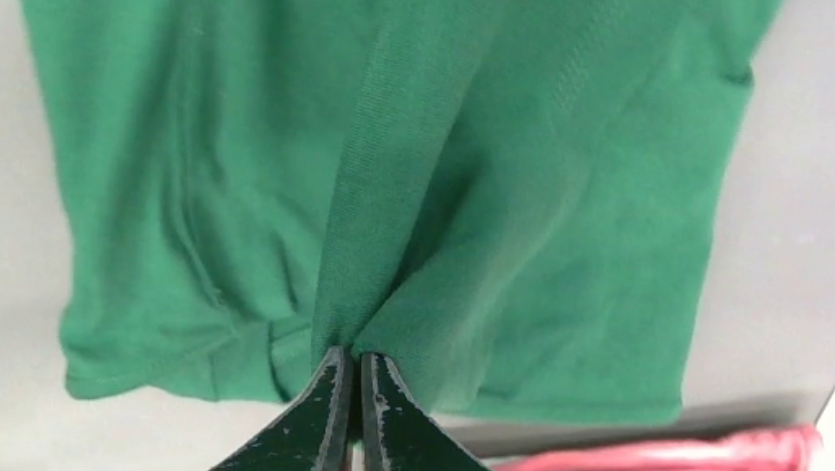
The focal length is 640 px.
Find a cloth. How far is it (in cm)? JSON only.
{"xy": [415, 119], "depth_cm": 15.4}
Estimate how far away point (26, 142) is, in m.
0.210
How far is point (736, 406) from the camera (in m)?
0.327
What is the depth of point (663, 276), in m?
0.259
